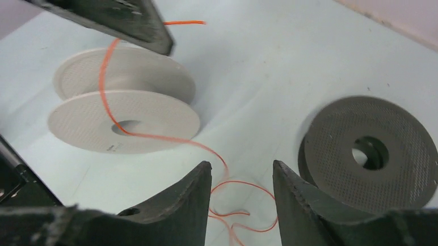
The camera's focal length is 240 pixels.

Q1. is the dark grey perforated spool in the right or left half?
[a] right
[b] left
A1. a

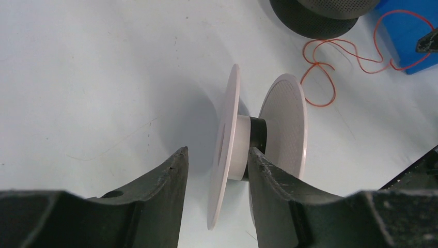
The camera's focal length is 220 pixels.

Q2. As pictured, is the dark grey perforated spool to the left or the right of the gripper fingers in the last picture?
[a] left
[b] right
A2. b

